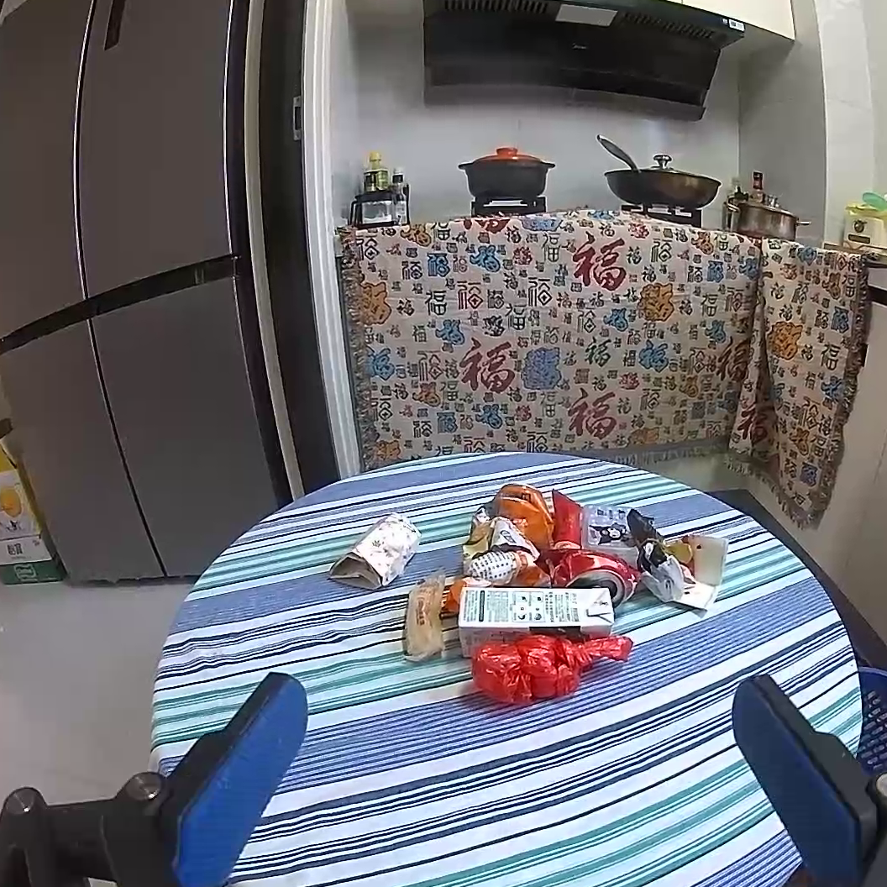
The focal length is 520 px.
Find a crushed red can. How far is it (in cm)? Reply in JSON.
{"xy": [599, 573], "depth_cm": 42.1}
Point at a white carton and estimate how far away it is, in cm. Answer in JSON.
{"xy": [536, 612], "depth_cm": 37.8}
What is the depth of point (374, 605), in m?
0.447
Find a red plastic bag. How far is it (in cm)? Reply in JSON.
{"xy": [540, 665], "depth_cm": 35.3}
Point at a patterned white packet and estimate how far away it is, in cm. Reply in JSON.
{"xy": [378, 550], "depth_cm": 46.5}
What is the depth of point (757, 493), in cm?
129.1
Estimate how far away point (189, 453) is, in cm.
99.8
